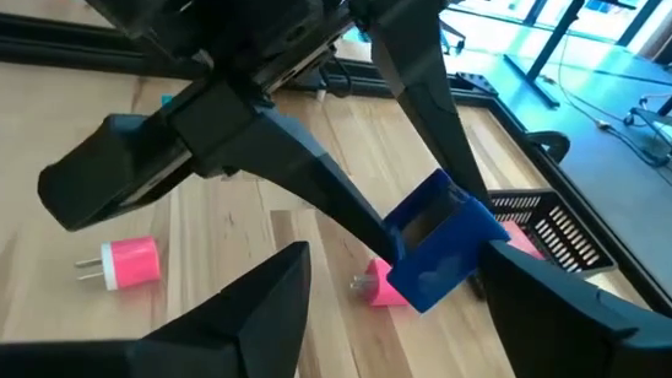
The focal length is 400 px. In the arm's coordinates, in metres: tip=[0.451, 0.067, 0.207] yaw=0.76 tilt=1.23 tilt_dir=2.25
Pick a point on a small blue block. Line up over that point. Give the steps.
Small blue block: pixel (446, 221)
Where the gripper would land: (399, 265)
Error right in the picture ≈ 0.010 m
Error up in the picture ≈ 0.008 m
Picture right, in the arm's axes = (cos(yaw), sin(yaw)) = (cos(0.76), sin(0.76)) = (0.725, 0.689)
Picture up, in the arm's axes = (-sin(yaw), cos(yaw)) = (-0.689, 0.725)
Move = error right × picture right + error up × picture up = 0.010 × (0.725, 0.689) + 0.008 × (-0.689, 0.725) = (0.002, 0.013) m
New position = tip + move = (0.451, 0.067) + (0.002, 0.013) = (0.453, 0.080) m
Distance to move = √(0.002² + 0.013²) = 0.013 m
Lined up before the move (within 0.02 m)? 0.013 < 0.02, so yes
